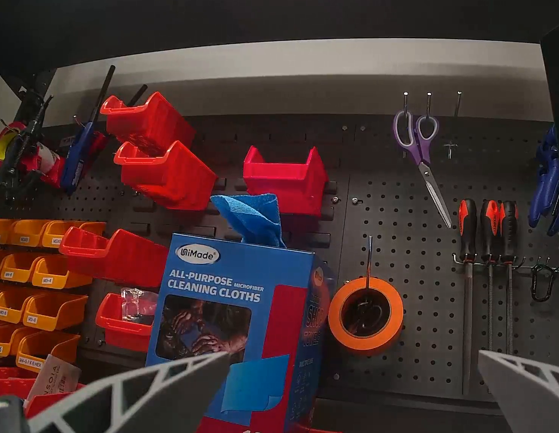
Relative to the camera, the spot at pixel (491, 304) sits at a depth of 19.8 inches.
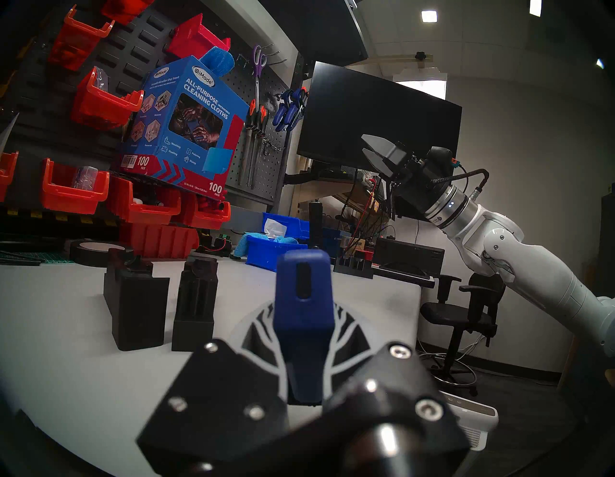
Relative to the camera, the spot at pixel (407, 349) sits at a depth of 3.1 inches.
